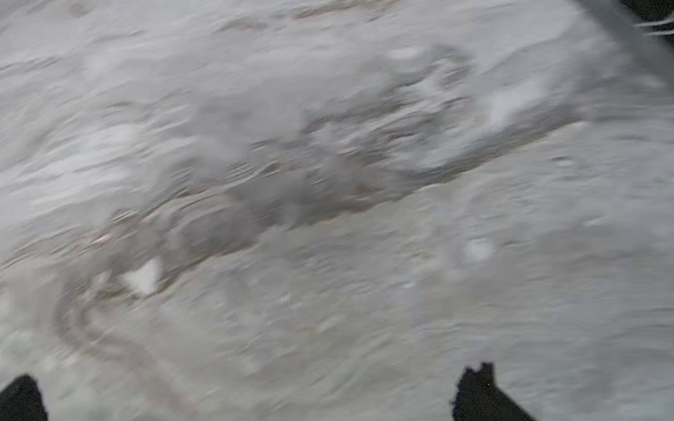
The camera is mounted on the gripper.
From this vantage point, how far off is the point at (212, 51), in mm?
About 270 mm
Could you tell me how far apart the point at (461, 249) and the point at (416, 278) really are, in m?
About 0.027 m
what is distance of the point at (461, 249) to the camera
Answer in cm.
About 23.0 cm
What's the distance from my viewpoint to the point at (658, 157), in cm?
About 24.1 cm
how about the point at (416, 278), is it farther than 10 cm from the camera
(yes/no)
Yes
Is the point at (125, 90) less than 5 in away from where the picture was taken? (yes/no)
No
